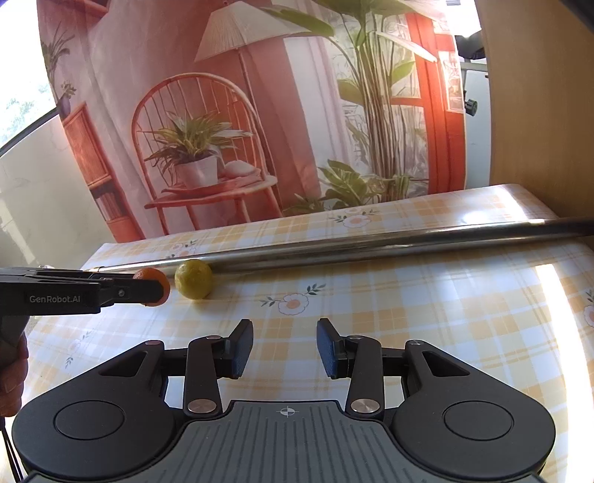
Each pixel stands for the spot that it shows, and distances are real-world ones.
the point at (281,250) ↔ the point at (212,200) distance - 546 millimeters
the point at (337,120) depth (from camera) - 579 millimeters
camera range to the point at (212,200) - 788 millimeters
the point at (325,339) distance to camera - 113 millimeters
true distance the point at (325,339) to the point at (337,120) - 595 millimeters
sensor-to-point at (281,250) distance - 312 millimeters
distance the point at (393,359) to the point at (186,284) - 262 millimeters
